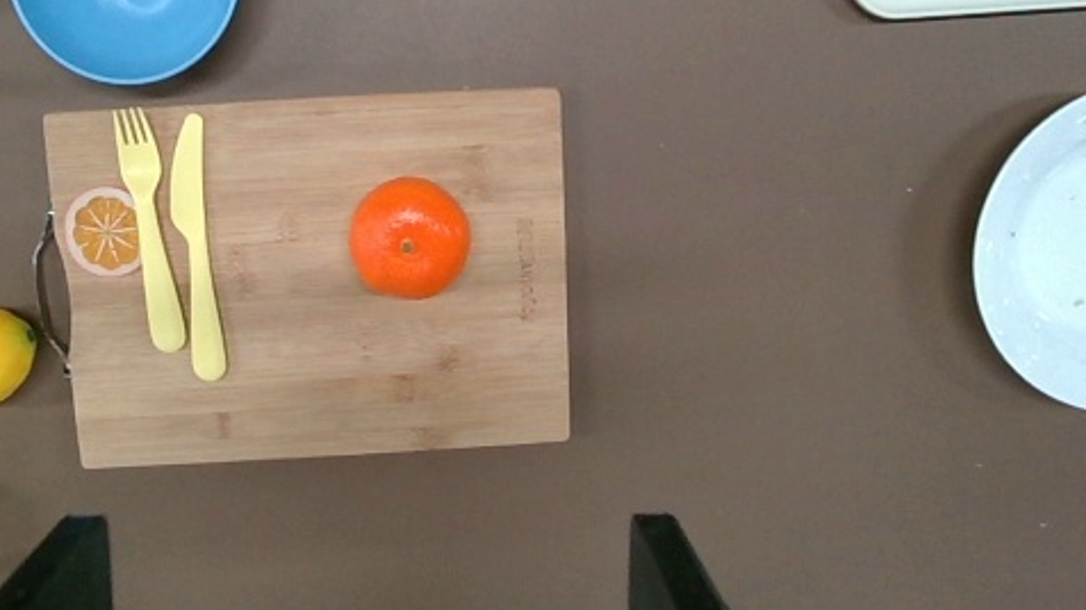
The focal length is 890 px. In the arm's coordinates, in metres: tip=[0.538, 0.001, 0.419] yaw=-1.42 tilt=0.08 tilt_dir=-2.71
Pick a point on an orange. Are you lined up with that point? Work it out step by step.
Orange: pixel (408, 226)
Spot straight below the gripper: (397, 208)
Offset right in the picture ≈ 0.006 m
Offset up in the picture ≈ -0.010 m
Picture right, in the arm's axes = (cos(yaw), sin(yaw)) = (cos(-1.42), sin(-1.42)) = (0.150, -0.989)
Picture up, in the arm's axes = (-sin(yaw), cos(yaw)) = (0.989, 0.150)
Move = offset right · picture right + offset up · picture up = 0.006 · (0.150, -0.989) + (-0.010) · (0.989, 0.150) = (-0.009, -0.007) m
Target = tip + move = (0.538, 0.001) + (-0.009, -0.007) = (0.529, -0.006) m
Distance to move = √((-0.009)² + (-0.007)²) = 0.011 m
Lined up (within 0.02 m)? 0.011 < 0.02, so yes
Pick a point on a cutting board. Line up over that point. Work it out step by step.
Cutting board: pixel (342, 372)
Spot straight below the gripper: (397, 208)
Offset right in the picture ≈ -0.040 m
Offset up in the picture ≈ -0.116 m
Picture right, in the arm's axes = (cos(yaw), sin(yaw)) = (cos(-1.42), sin(-1.42)) = (0.150, -0.989)
Picture up, in the arm's axes = (-sin(yaw), cos(yaw)) = (0.989, 0.150)
Move = offset right · picture right + offset up · picture up = -0.040 · (0.150, -0.989) + (-0.116) · (0.989, 0.150) = (-0.121, 0.022) m
Target = tip + move = (0.538, 0.001) + (-0.121, 0.022) = (0.417, 0.023) m
Distance to move = √((-0.121)² + 0.022²) = 0.123 m
Lined up before the move (within 0.02 m)? 0.123 ≥ 0.02, so no
